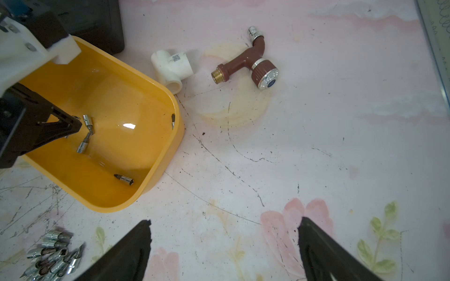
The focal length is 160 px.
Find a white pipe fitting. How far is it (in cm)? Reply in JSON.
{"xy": [172, 66], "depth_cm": 24.7}
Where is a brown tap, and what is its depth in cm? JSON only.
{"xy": [264, 71], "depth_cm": 23.7}
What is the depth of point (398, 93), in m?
0.258
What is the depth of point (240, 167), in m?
0.249
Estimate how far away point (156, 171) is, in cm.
19.8
